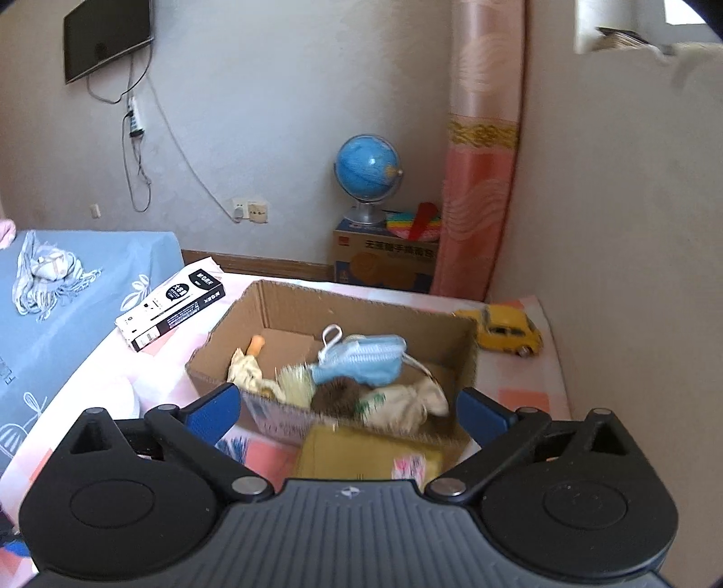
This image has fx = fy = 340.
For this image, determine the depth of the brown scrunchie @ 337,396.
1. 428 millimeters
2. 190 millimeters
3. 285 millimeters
3
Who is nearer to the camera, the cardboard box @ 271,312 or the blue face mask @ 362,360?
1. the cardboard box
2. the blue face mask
2
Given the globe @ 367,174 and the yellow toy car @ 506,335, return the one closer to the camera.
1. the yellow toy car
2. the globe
1
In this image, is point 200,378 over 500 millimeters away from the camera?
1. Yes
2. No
2
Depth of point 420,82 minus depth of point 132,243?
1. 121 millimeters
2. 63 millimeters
1
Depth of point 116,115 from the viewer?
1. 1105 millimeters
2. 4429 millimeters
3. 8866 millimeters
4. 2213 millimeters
1
